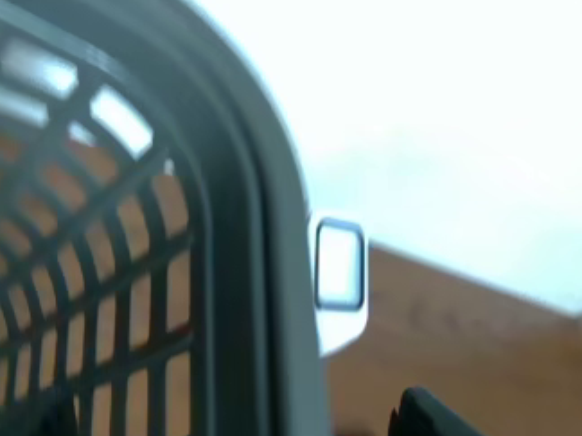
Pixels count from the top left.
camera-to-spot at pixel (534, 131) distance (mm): 590
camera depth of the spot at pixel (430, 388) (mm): 706
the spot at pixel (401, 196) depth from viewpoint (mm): 661
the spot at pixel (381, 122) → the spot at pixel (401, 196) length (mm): 145
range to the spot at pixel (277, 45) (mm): 432
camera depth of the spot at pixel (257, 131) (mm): 170
